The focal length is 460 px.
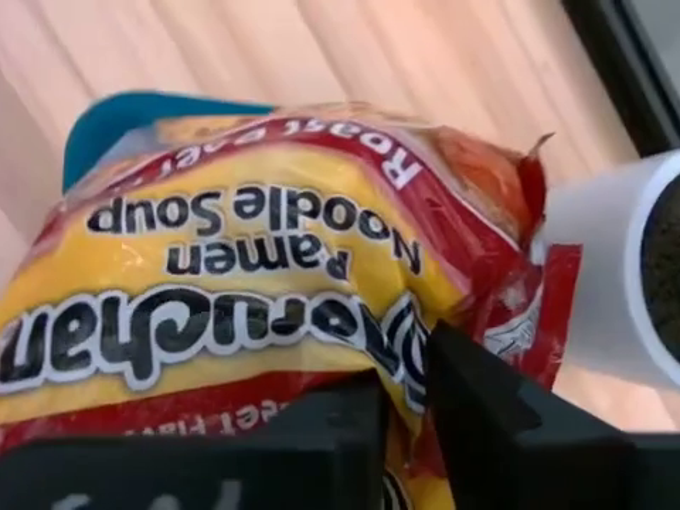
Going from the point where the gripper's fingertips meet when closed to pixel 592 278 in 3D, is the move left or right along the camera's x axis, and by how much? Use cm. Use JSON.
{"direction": "right", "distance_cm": 7.8}

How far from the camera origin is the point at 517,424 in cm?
5.9

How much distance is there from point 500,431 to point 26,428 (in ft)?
0.240

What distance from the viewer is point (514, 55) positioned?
0.230 m

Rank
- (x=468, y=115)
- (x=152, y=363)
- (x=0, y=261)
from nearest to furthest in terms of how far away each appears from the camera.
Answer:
(x=152, y=363), (x=0, y=261), (x=468, y=115)

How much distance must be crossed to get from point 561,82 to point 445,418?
8.46 inches

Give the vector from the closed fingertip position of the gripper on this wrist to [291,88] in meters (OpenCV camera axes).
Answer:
(-0.039, -0.092, 0.096)

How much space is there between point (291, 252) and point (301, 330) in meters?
0.014

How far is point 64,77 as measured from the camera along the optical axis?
186 millimetres

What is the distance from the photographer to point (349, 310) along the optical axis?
0.078 metres

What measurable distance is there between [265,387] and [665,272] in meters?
0.155

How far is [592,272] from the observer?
0.167 metres

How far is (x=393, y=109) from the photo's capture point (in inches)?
8.40

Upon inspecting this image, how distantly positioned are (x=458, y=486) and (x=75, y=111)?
0.622 feet

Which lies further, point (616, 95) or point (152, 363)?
point (616, 95)

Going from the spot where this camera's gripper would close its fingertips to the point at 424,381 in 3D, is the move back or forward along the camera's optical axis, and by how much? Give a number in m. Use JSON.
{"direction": "back", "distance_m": 0.023}

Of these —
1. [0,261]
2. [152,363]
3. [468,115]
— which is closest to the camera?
[152,363]

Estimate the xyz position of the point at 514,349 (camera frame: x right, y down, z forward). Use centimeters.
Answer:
(3.8, 2.0, 9.6)

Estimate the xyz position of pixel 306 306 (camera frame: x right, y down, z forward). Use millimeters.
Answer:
(-5, 9, 78)

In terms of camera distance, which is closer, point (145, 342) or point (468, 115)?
point (145, 342)

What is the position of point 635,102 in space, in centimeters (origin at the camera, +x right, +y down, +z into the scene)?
(16.5, -8.5, 24.4)

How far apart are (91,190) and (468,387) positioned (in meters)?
0.080

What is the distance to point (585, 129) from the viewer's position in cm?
23.6

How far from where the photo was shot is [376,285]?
0.268 ft

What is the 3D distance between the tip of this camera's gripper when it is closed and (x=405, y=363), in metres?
0.028

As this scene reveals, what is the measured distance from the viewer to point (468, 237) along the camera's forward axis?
0.301 ft

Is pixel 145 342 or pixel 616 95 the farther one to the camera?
pixel 616 95
